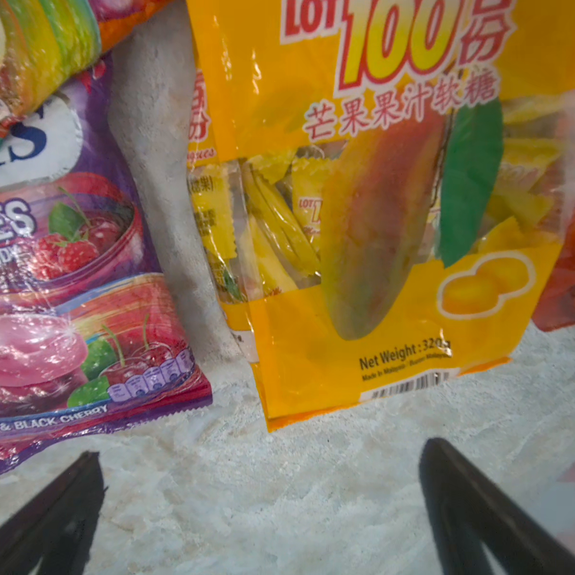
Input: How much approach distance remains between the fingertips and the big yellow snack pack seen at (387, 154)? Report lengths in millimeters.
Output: 63 millimeters
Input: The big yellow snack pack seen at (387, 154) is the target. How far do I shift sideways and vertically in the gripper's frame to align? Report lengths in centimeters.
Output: right by 5 centimeters, then up by 8 centimeters
